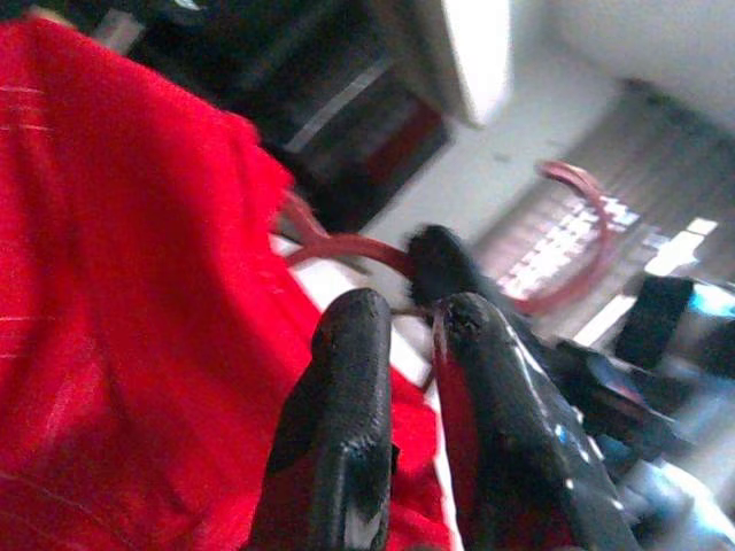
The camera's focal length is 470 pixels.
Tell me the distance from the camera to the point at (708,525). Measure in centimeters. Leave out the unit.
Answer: 19.6
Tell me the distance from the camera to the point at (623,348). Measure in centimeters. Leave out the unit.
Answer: 20.1
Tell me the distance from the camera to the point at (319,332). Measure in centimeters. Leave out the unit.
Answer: 8.4
